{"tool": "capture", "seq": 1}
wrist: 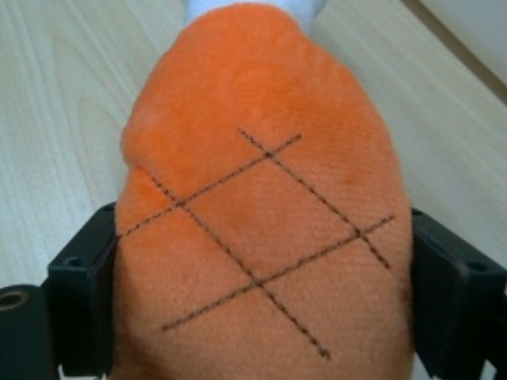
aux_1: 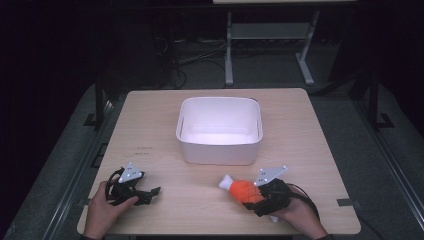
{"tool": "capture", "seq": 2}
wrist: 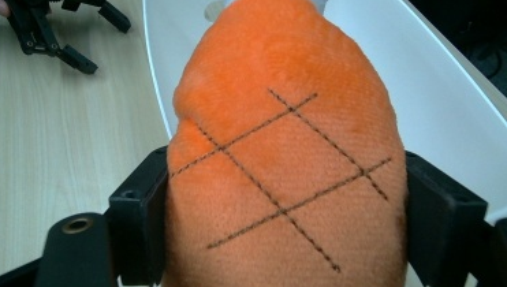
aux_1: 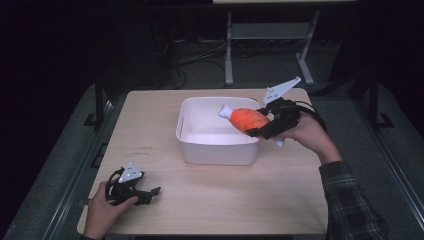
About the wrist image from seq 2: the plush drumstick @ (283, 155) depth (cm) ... 6.9
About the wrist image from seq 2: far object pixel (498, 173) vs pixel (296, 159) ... pixel (498, 173)
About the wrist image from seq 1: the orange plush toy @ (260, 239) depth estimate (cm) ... 6.9
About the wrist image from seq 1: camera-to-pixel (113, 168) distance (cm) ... 14.3
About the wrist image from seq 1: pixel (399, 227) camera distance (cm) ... 7.7
